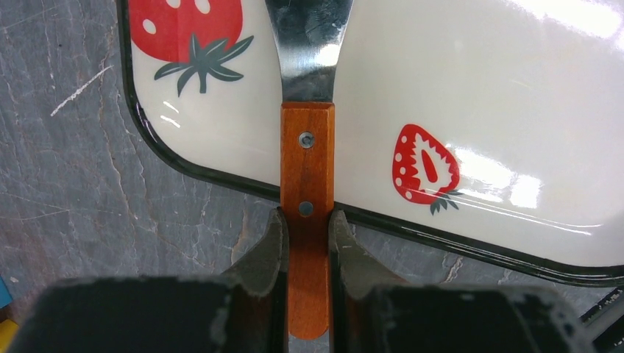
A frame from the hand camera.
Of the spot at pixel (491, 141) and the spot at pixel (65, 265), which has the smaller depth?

I'd say the spot at pixel (491, 141).

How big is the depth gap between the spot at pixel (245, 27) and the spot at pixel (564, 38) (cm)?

The gap is 3.2 cm.

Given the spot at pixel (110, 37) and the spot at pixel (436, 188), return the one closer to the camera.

I'd say the spot at pixel (436, 188).

